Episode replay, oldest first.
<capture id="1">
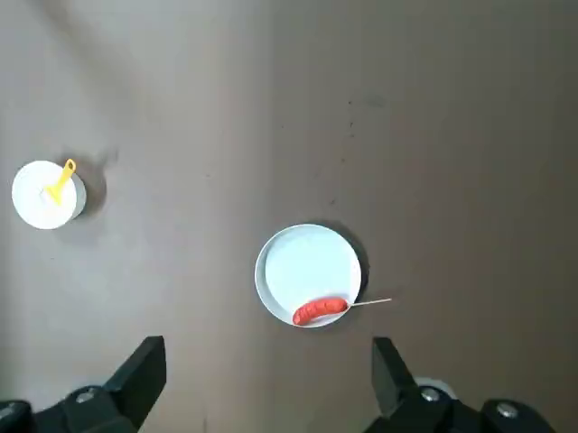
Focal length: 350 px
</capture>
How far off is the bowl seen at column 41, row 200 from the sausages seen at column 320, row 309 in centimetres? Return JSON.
{"estimate_cm": 53.4}
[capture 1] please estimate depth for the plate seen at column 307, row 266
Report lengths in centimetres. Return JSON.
{"estimate_cm": 62.0}
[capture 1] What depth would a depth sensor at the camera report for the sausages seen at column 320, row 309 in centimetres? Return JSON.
{"estimate_cm": 60.4}
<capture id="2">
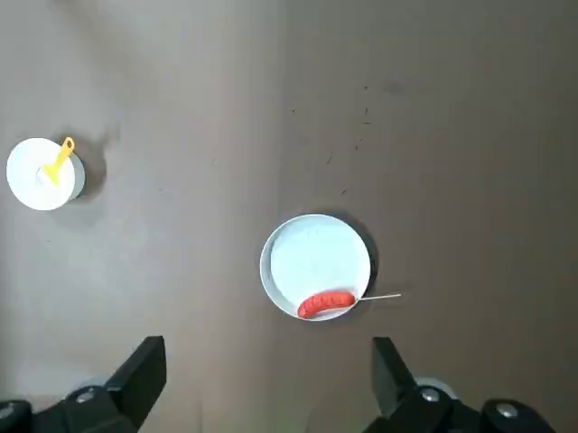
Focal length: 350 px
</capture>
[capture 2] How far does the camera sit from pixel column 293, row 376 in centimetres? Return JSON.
{"estimate_cm": 63.2}
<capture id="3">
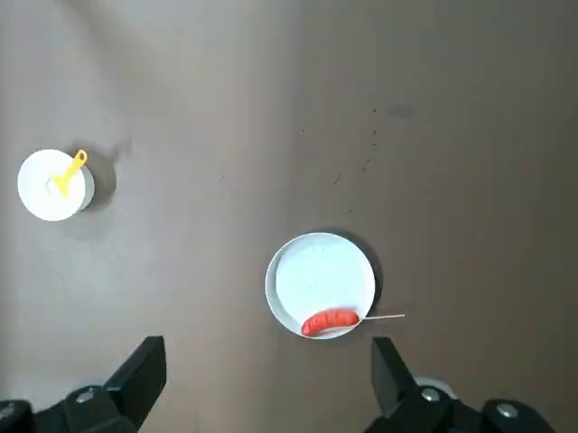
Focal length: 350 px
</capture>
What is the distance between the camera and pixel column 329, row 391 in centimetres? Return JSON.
{"estimate_cm": 62.0}
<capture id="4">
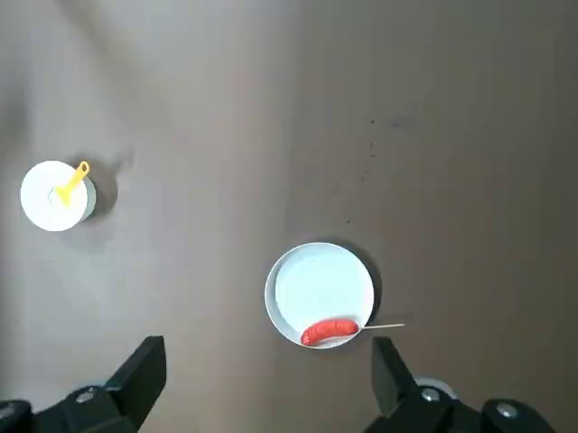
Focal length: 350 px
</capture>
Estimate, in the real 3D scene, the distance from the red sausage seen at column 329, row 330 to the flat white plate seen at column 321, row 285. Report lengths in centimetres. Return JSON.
{"estimate_cm": 7.6}
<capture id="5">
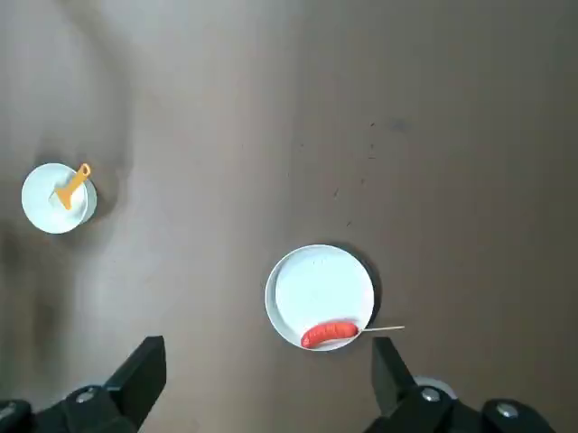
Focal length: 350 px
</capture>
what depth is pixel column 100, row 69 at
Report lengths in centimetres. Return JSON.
{"estimate_cm": 61.8}
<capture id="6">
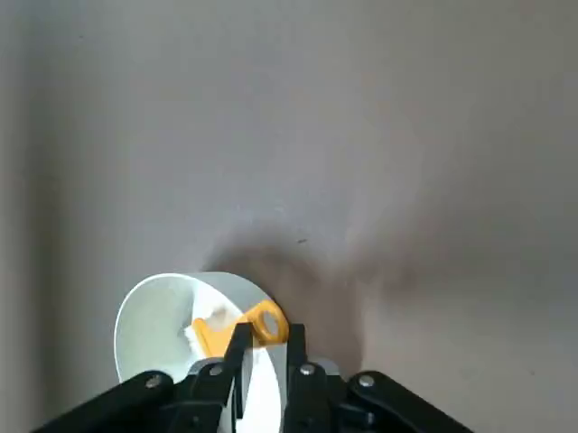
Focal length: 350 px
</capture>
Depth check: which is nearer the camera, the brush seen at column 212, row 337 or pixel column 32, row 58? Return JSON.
{"estimate": "brush seen at column 212, row 337"}
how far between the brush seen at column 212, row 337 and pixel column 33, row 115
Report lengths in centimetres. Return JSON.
{"estimate_cm": 25.9}
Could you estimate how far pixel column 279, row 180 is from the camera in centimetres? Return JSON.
{"estimate_cm": 20.7}
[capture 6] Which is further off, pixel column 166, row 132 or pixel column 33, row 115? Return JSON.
{"estimate": "pixel column 33, row 115"}
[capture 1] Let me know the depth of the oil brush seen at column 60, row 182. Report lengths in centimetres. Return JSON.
{"estimate_cm": 60.4}
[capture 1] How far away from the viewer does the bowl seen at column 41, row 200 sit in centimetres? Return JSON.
{"estimate_cm": 62.2}
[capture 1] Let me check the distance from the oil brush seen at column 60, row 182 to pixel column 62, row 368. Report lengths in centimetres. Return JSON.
{"estimate_cm": 37.1}
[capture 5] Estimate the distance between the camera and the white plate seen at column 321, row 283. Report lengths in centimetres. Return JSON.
{"estimate_cm": 60.4}
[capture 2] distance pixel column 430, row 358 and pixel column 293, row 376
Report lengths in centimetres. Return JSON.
{"estimate_cm": 24.3}
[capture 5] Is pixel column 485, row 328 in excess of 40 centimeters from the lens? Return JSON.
{"estimate": true}
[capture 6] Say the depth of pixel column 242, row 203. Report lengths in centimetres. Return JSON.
{"estimate_cm": 22.0}
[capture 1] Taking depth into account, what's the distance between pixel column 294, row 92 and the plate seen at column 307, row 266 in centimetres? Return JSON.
{"estimate_cm": 30.3}
